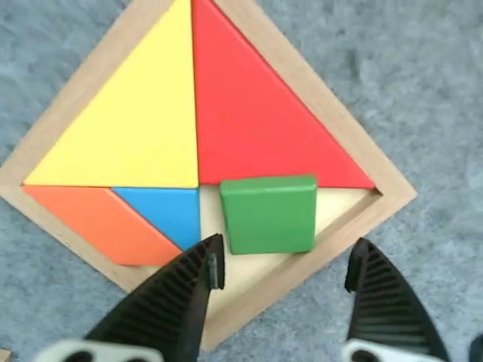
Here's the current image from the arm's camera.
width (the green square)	3.5 centimetres
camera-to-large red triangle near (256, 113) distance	12.3 centimetres
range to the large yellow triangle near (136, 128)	12.5 centimetres
